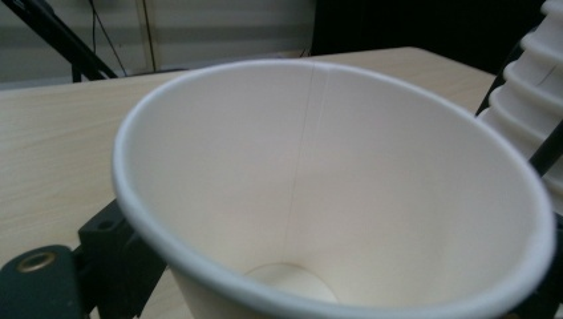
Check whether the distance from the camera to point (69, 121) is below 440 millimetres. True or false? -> True
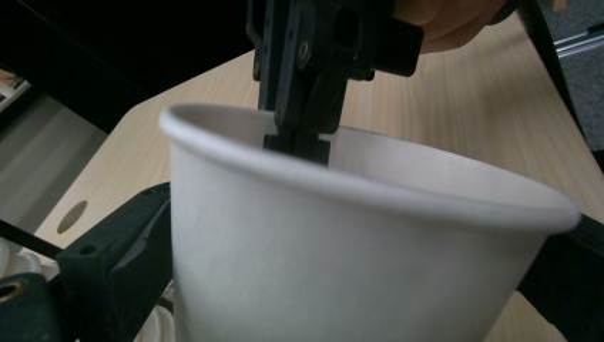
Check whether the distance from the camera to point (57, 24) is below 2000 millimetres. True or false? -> True
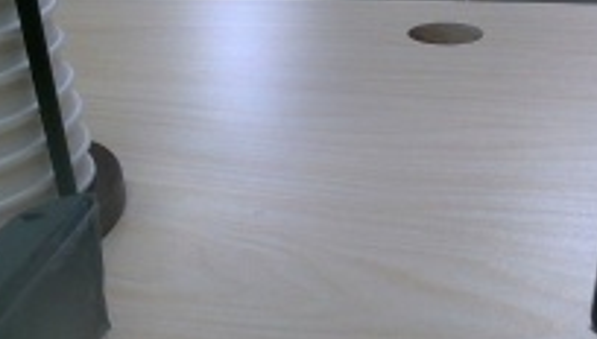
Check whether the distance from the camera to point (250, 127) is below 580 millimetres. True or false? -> True
